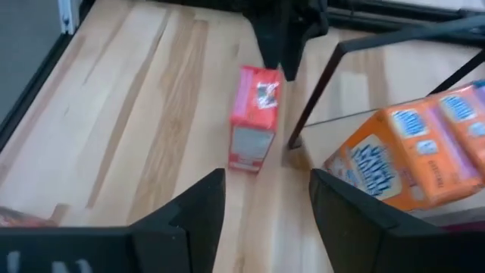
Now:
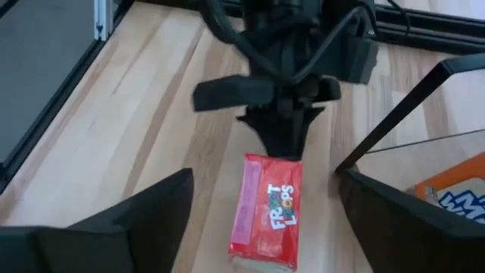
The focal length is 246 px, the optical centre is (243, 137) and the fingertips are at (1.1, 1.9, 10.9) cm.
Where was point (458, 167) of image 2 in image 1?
[363, 127]
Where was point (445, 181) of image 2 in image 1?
[356, 139]
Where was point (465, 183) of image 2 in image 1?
[367, 139]
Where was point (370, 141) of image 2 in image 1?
[305, 115]
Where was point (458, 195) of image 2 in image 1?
[363, 149]
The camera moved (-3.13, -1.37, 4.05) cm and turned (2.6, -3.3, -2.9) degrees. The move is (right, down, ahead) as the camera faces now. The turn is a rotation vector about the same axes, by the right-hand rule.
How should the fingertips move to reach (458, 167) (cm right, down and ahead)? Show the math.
In image 1: (363, 127)
Lens distortion: small
Without the rotation = (363, 127) rotated by (-2.6, 3.3, 2.9) degrees = (381, 145)
Shift in x = 381 - 458 = -77 px
Pixels from centre = 381 - 243 = 138 px
Depth = (focal length * move right - pixels from centre * move ahead) / shift = (246 * (-3.13) - 138 * 4.05) / (-77) = (-769.98 - 558.9) / (-77) = -1328.88 / (-77) = 17.3 cm
Right of the camera: about 15.3 cm
Down from the camera: about 2.2 cm
Offset = (right, down, depth) - fingertips = (15.3, 2.2, 17.3) - (1.1, 1.9, 10.9) = (14.2, 0.3, 6.4) cm
Between the fingers? no
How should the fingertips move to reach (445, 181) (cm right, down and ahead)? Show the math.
In image 1: (356, 139)
Lens distortion: small
Without the rotation = (356, 139) rotated by (-2.6, 3.3, 2.9) degrees = (373, 157)
Shift in x = 373 - 445 = -72 px
Pixels from centre = 373 - 243 = 130 px
Depth = (focal length * move right - pixels from centre * move ahead) / shift = (246 * (-3.13) - 130 * 4.05) / (-72) = (-769.98 - 526.5) / (-72) = -1296.48 / (-72) = 18.0 cm
Right of the camera: about 14.9 cm
Down from the camera: about 3.3 cm
Offset = (right, down, depth) - fingertips = (14.9, 3.3, 18.0) - (1.1, 1.9, 10.9) = (13.8, 1.4, 7.1) cm
Between the fingers? no
